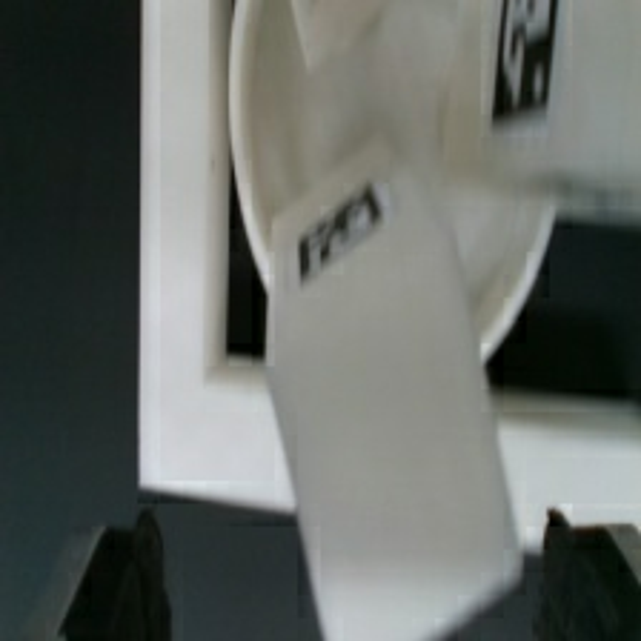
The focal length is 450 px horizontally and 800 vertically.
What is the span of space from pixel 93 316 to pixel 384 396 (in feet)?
0.45

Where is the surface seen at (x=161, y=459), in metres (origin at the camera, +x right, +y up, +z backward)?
(-0.053, -0.026, -0.147)

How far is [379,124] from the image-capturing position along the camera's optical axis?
0.508 feet

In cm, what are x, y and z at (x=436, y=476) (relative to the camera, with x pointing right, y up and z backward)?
(1.9, -1.5, -7.7)

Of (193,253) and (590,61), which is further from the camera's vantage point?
(193,253)

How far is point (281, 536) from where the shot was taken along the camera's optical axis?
0.18 metres

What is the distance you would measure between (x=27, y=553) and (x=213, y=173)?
12.0 cm

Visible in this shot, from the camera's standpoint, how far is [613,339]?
0.17 metres

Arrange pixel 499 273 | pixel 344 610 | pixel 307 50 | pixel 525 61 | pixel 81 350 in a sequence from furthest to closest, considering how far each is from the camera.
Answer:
pixel 81 350 → pixel 499 273 → pixel 307 50 → pixel 525 61 → pixel 344 610

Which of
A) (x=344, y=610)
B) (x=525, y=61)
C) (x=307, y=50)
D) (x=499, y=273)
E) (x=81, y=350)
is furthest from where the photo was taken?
(x=81, y=350)

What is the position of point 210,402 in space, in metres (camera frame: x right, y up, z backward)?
(-0.037, -0.016, -0.145)

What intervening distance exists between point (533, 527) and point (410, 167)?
0.253 feet

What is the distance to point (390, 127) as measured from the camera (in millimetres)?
155

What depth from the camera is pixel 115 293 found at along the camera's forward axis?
17.0 cm

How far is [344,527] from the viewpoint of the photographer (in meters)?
0.08

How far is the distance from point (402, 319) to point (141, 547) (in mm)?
49

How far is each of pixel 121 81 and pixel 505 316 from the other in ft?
0.46

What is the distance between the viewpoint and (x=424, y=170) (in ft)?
0.51

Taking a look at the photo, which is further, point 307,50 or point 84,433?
point 84,433

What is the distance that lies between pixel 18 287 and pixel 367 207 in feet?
0.47

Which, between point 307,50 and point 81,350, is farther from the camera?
point 81,350

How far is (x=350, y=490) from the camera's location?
7.7cm

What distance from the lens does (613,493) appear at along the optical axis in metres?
0.14
